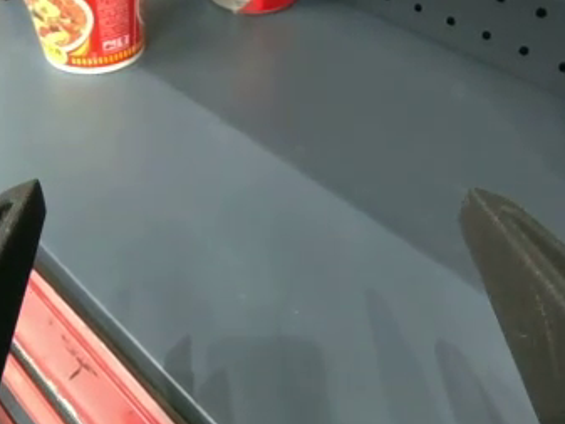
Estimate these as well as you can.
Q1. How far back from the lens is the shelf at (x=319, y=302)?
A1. ~9.5 in.

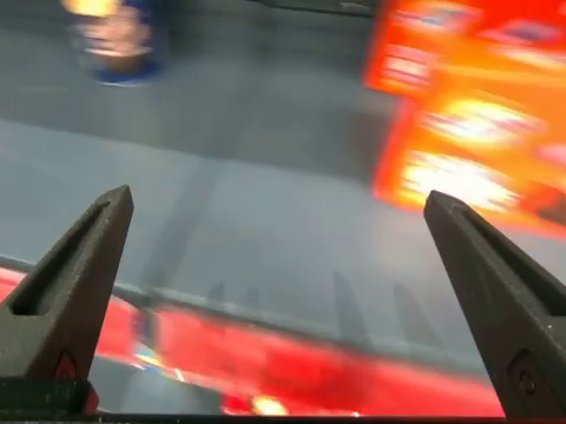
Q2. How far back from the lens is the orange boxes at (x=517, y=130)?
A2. ~7.9 in.

